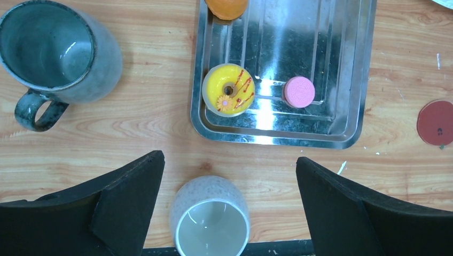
Operator: If a line-scan sensor read this frame column by column starting from the left edge, which would it capture first, the yellow donut cake or the grey mug at pixel 60,50?
Robot: The grey mug
Operator: In the image, which direction should the grey mug at pixel 60,50 be nudged to increase its distance from the off-white mug at pixel 210,218, left or right?
Robot: Left
